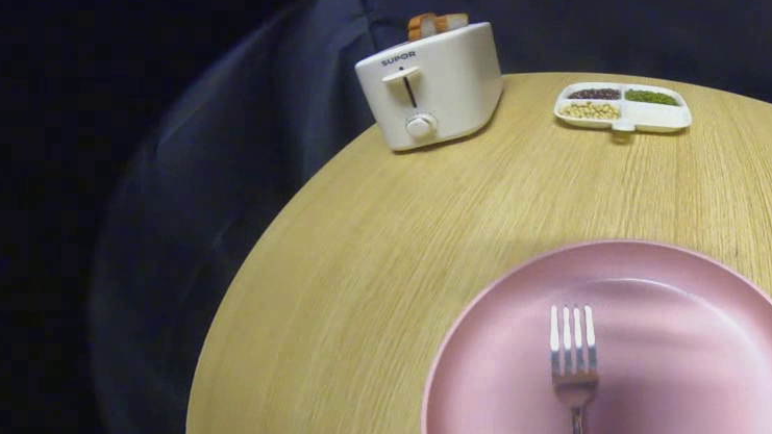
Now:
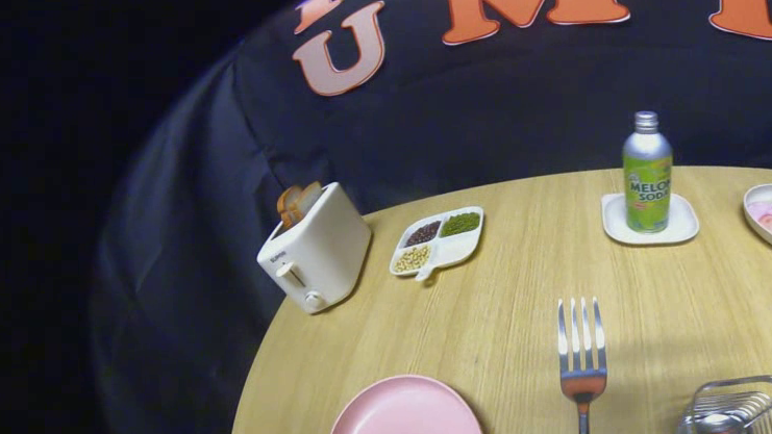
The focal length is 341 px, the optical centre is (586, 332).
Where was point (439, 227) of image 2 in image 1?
[619, 93]
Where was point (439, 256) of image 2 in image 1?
[633, 116]
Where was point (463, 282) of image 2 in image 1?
[677, 153]
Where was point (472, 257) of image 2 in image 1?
[683, 131]
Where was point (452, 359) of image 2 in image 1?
[696, 239]
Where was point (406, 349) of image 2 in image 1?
[601, 210]
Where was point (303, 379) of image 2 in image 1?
[367, 234]
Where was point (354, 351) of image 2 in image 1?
[486, 200]
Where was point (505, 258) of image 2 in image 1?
[729, 148]
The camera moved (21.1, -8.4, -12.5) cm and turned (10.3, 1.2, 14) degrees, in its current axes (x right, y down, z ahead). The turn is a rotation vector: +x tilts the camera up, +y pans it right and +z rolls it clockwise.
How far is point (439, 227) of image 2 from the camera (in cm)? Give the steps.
Same point in image 1: (619, 93)
Lens distortion: too large to triangulate
Depth by eye ≈ 52.3 cm
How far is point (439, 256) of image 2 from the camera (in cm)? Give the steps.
Same point in image 1: (633, 116)
Lens distortion: too large to triangulate
Depth by eye ≈ 46.9 cm
